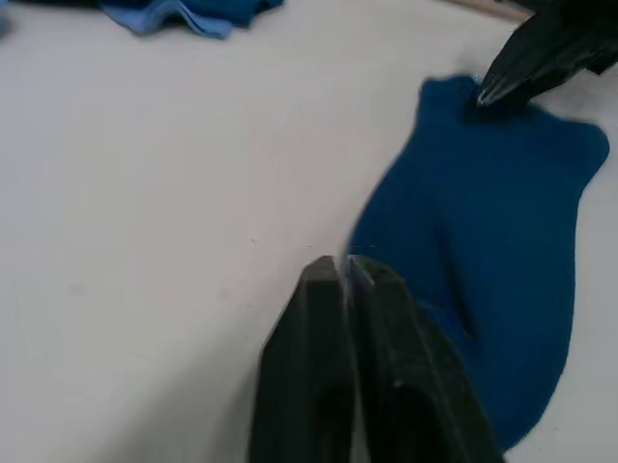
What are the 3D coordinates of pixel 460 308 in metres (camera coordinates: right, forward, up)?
(0.045, 0.113, -0.023)

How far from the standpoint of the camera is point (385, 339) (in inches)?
2.49

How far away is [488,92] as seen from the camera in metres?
0.18

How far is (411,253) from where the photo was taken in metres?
0.12

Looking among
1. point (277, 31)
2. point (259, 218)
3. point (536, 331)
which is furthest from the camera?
point (277, 31)

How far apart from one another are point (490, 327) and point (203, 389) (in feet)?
0.26

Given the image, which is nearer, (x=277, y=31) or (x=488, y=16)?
(x=277, y=31)

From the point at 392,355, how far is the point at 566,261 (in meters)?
0.11

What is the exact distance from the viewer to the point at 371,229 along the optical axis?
0.13m

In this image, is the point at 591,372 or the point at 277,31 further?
the point at 277,31

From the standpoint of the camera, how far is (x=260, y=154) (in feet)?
0.53

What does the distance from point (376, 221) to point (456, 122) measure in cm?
8.6

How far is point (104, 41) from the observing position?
224mm

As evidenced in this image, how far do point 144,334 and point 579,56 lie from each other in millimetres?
214

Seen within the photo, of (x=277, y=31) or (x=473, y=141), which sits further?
(x=277, y=31)

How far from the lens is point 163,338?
103mm

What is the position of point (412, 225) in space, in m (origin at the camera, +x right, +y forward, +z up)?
(0.036, 0.132, 0.001)

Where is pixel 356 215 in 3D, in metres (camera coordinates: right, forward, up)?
(0.018, 0.138, 0.005)

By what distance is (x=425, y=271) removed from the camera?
4.70 inches

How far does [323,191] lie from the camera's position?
0.480ft

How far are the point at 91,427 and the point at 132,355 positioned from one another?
0.02 meters

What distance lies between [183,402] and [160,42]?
0.706 ft

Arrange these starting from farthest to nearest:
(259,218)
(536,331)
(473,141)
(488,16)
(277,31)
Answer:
(488,16)
(277,31)
(473,141)
(259,218)
(536,331)
